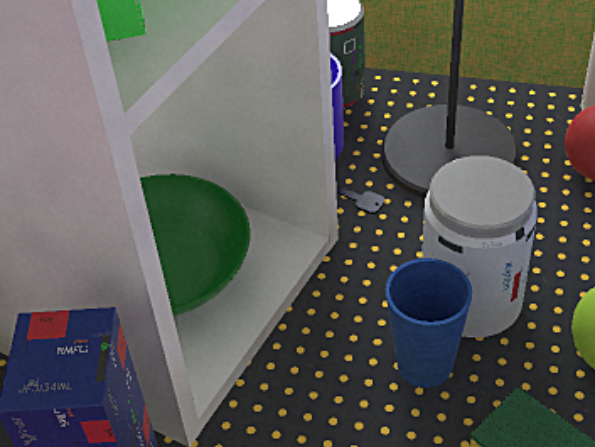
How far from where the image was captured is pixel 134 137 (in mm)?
957

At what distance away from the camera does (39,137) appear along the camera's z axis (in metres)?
0.579

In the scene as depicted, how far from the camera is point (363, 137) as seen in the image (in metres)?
1.023

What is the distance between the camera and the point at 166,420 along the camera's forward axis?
770 millimetres

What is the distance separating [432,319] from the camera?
0.815m

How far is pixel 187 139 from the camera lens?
0.914 metres

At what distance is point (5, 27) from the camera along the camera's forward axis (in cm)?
52.1

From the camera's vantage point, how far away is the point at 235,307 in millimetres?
856
